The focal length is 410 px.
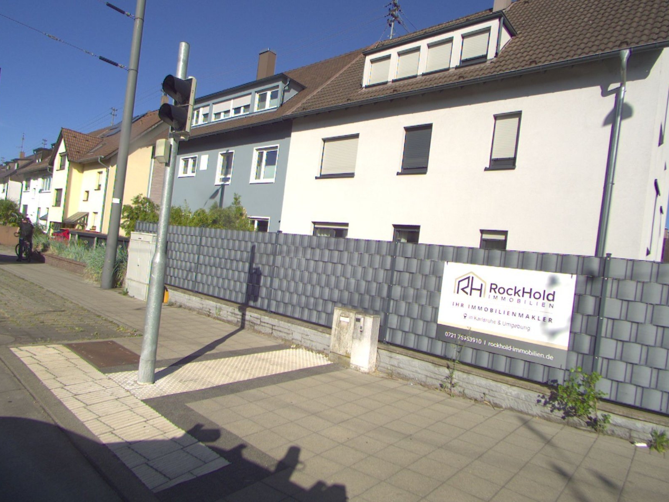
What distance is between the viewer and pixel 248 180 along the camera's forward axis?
17655 mm

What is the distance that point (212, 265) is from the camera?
8.85 meters

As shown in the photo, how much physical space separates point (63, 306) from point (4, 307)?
3.61ft

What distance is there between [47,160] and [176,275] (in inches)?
1548

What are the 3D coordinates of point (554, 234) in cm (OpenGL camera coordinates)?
(515, 37, -1001)

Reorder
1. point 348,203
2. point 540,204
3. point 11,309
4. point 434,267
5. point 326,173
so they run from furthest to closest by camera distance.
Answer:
point 326,173 > point 348,203 > point 540,204 > point 11,309 > point 434,267

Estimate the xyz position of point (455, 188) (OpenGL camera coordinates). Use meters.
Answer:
(3.31, 1.67, -11.66)

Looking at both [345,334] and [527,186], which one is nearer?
[345,334]

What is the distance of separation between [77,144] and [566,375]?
35869 millimetres

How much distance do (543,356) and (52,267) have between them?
1688 centimetres

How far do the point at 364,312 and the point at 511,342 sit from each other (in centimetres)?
209

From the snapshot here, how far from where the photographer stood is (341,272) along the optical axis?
6.62 m

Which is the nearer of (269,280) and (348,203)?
(269,280)

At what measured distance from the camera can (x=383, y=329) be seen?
5967mm

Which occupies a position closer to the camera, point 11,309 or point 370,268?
point 370,268

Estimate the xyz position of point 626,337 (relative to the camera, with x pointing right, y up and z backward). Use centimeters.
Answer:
(296, -85, -434)

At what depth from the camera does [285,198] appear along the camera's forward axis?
15.9 meters

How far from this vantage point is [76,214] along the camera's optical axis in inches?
1190

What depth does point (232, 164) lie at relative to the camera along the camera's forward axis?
60.7 ft

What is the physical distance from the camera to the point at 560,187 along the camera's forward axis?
33.0 feet

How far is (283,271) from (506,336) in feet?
12.8

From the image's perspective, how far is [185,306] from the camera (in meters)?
9.19

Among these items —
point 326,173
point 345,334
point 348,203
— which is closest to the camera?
point 345,334
